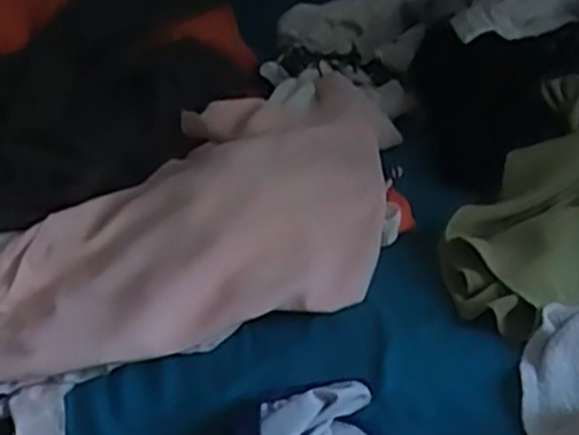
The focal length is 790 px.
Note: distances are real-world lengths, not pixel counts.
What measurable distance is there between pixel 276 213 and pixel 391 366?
0.167 m

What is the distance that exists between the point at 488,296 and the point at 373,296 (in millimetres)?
105

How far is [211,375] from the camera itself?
0.644 m

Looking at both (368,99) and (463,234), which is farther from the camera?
(368,99)

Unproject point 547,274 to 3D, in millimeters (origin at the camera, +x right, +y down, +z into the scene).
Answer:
(245, 54, 741)

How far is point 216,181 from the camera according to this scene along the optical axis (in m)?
0.711

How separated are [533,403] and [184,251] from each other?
306 millimetres

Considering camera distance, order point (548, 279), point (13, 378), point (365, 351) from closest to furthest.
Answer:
point (13, 378) → point (365, 351) → point (548, 279)

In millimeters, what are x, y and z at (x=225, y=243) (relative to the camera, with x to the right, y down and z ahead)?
(-54, 22, 671)

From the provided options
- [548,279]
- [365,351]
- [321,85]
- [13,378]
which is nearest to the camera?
[13,378]

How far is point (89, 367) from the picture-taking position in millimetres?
625

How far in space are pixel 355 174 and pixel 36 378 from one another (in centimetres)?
36.2

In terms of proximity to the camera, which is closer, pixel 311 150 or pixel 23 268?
pixel 23 268

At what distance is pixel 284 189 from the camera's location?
0.722 m

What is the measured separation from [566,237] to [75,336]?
1.535 ft

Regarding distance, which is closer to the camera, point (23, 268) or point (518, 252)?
point (23, 268)

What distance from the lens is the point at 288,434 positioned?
0.560 meters

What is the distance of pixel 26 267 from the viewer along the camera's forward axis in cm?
67.1

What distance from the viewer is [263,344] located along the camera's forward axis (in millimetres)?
661

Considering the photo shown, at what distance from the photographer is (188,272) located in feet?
2.139

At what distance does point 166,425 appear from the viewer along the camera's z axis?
0.609 m

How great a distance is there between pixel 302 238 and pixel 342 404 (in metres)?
0.174

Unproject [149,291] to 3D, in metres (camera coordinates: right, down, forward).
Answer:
(-0.111, 0.059, 0.640)
